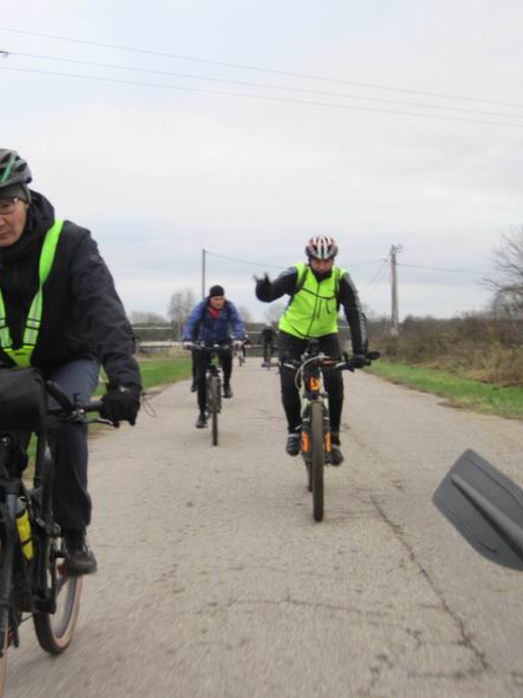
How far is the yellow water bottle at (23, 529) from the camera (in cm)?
269.3
